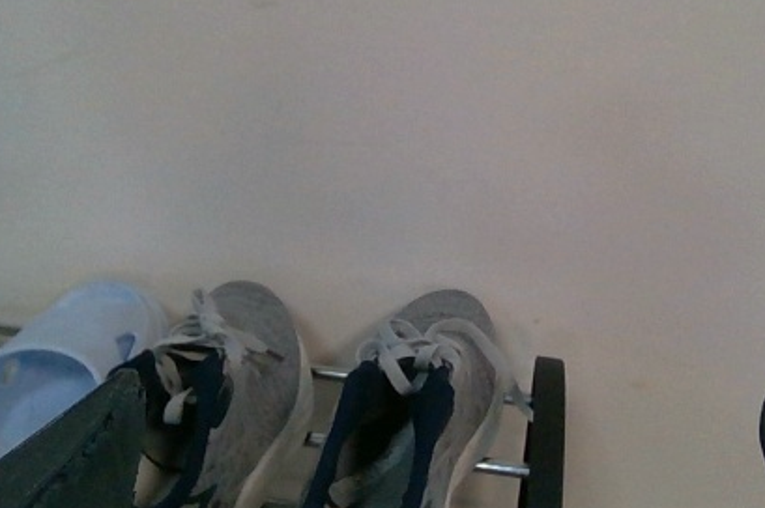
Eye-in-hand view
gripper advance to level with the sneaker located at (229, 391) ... 217 millimeters.
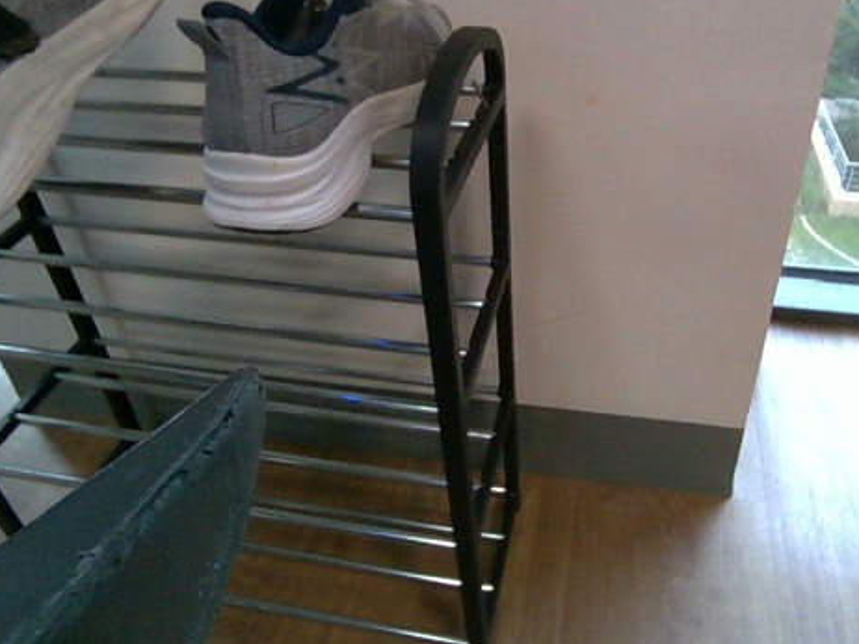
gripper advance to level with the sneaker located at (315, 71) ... 295 millimeters.
